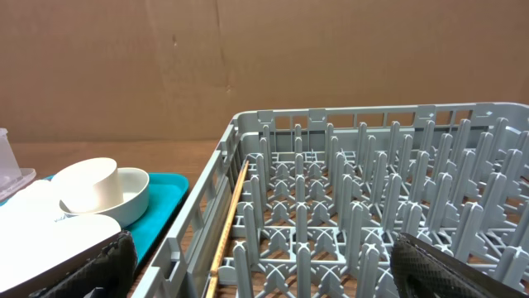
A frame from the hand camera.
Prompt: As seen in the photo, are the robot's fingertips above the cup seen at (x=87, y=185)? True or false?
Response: False

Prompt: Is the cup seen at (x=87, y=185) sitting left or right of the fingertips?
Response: Left

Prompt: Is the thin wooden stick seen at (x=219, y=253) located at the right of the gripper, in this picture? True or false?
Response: False

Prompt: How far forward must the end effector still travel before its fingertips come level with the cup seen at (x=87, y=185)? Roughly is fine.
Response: ~8 inches

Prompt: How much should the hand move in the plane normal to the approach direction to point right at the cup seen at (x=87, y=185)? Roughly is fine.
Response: Left 9 inches, down 4 inches

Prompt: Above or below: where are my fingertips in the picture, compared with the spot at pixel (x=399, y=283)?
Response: Above

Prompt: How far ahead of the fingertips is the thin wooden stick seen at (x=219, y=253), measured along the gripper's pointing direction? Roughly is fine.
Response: ~6 inches

